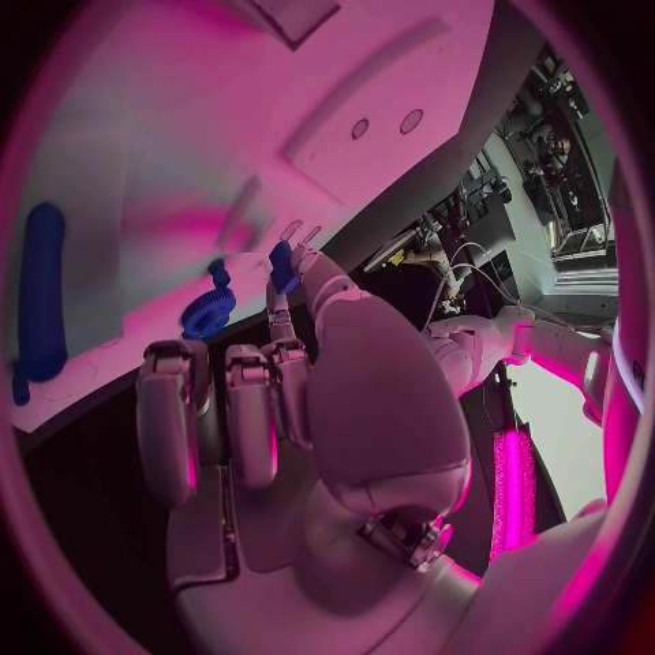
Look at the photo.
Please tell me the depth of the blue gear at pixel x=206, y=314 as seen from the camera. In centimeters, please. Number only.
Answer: 15.9
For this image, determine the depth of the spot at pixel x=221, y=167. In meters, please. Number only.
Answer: 0.064
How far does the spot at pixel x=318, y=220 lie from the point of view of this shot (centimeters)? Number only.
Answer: 16.2
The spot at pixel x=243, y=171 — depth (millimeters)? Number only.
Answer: 75
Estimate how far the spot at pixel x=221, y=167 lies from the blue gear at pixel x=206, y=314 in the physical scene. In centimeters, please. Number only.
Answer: 12.6
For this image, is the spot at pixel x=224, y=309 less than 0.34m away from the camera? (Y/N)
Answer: Y
